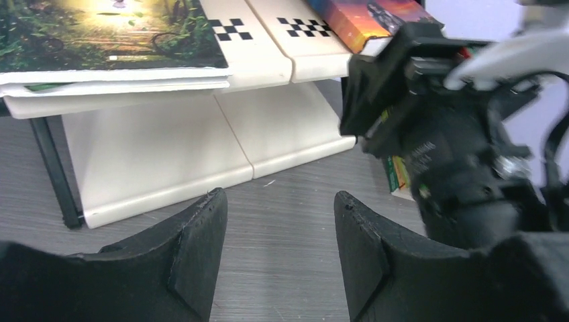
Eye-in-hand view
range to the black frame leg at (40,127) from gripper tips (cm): 27.4
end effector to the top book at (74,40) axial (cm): 11.2
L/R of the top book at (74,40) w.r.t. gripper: left
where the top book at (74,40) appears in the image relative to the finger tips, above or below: above
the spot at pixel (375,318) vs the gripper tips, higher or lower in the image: lower
